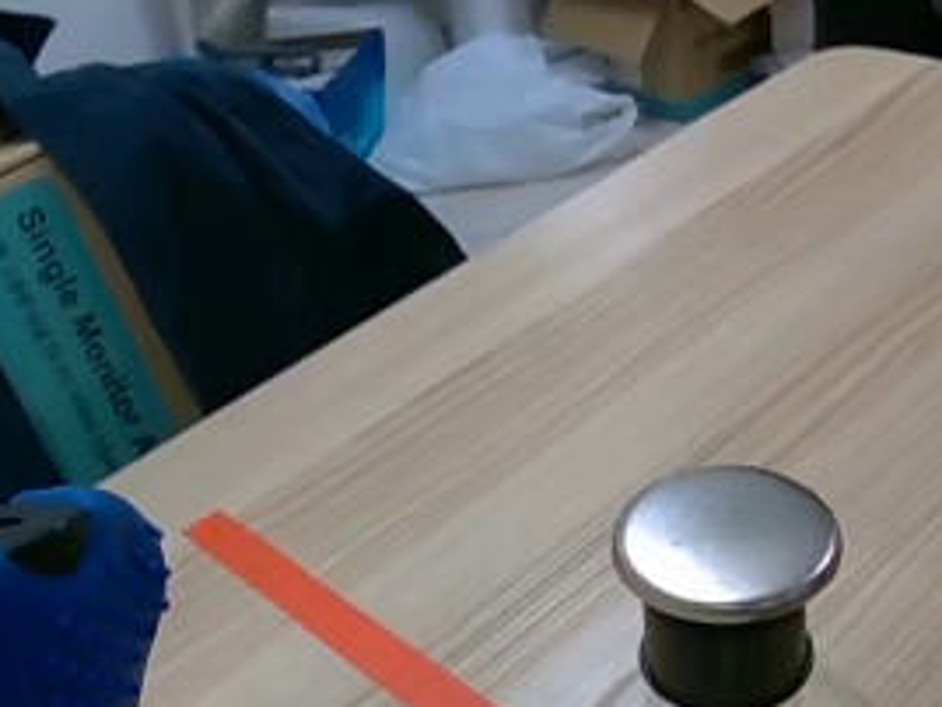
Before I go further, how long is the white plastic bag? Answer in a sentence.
Based on the photo, the length of the white plastic bag is estimated at 375 millimeters.
